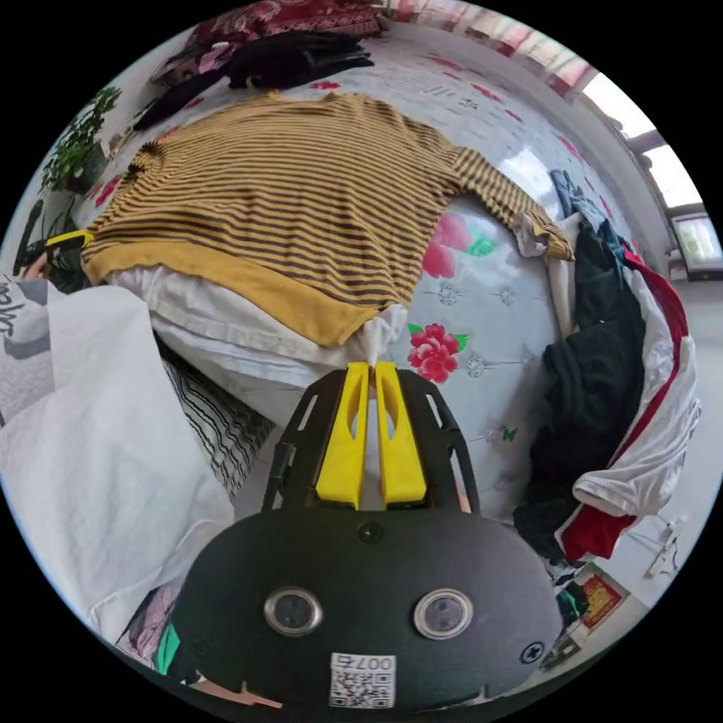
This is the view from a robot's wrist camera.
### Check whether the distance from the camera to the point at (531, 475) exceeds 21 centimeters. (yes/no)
Yes.

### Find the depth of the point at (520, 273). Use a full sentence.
The point at (520, 273) sits 34 centimeters from the camera.

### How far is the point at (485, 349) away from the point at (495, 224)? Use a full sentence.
A string stretched from the point at (485, 349) to the point at (495, 224) would measure 28 centimeters.

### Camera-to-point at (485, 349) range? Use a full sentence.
From the lens, the point at (485, 349) is about 34 centimeters away.

